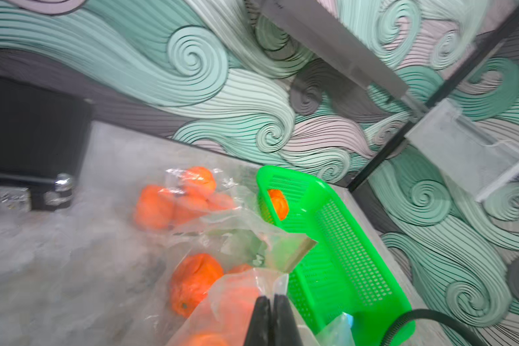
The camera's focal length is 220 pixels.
Question: Give the straight-line distance between the black latched case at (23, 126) and the tool tip. I need it in millimetres.
Answer: 416 mm

Question: How far does the hand have to reach forward to get level with the orange at (197, 273), in millimetres?
Answer: 146 mm

Question: How far to the left or right of where the gripper is pointing is the orange at (197, 273), in millimetres?
Answer: left: 95 mm

